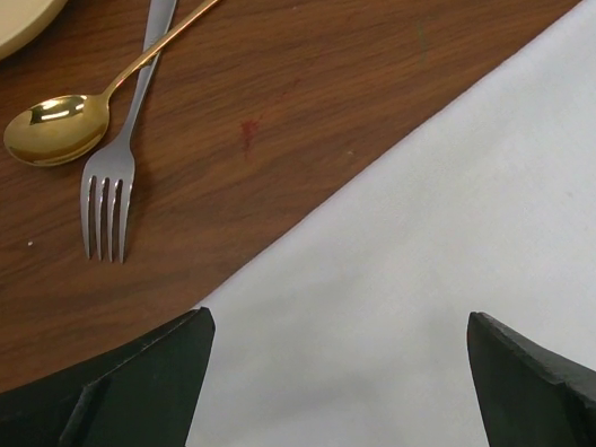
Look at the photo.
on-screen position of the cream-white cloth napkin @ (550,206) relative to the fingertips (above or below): Above.
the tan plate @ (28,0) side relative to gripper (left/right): Left.
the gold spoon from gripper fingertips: 7.6 in.
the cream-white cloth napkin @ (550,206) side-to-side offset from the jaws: Right by 4.9 in.
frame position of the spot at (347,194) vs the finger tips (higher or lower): Higher.
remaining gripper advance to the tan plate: 7.5 in.
